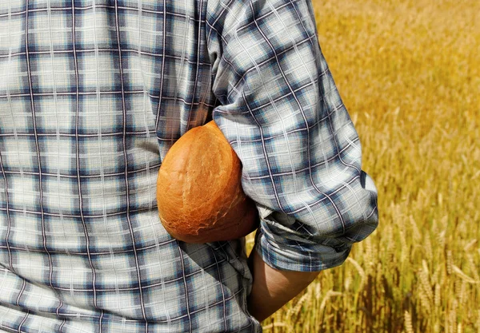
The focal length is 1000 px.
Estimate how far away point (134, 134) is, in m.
1.250
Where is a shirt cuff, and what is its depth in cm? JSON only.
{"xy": [298, 251], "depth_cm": 132.6}
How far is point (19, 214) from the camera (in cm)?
129.1
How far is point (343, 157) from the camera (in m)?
1.271
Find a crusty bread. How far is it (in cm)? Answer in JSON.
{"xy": [203, 189], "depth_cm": 126.2}
